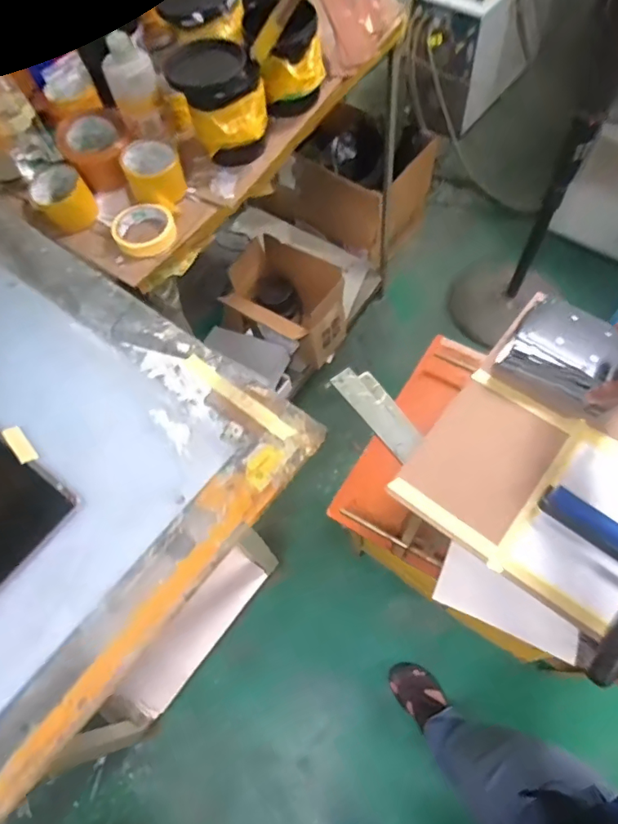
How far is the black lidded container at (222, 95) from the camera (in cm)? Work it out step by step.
Endpoints: (195, 40), (257, 158)
Physical span ≈ 21.3 cm
Span in the image = √((257 - 195)² + (158 - 40)²) = 133 px
Focal length ≈ 470 px
Depth = focal length · physical span / span in the image = 470 · 21.3 / 133 = 75.3 cm
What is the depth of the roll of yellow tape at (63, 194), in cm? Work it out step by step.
Endpoints: (42, 171), (85, 231)
Physical span ≈ 11.9 cm
Span in the image = √((85 - 42)² + (231 - 171)²) = 74 px
Depth = focal length · physical span / span in the image = 470 · 11.9 / 74 = 75.6 cm
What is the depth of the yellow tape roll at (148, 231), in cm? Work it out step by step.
Endpoints: (110, 231), (177, 231)
Physical span ≈ 10.7 cm
Span in the image = 177 - 110 = 67 px
Depth = focal length · physical span / span in the image = 470 · 10.7 / 67 = 75.1 cm
